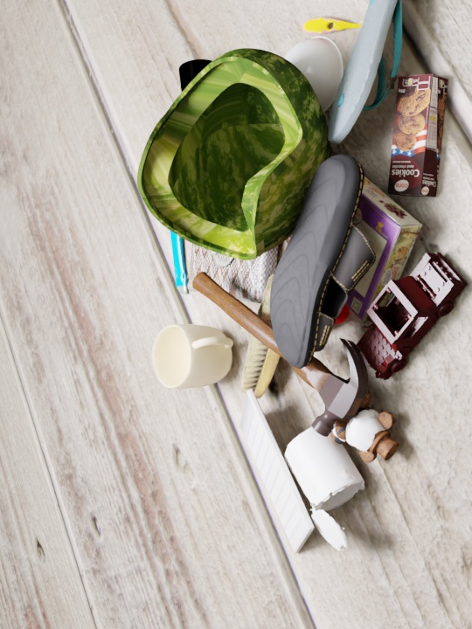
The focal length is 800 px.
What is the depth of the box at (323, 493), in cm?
105.2
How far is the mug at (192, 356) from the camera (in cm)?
122.1
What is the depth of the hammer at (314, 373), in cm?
107.3
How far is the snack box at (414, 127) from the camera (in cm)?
97.4
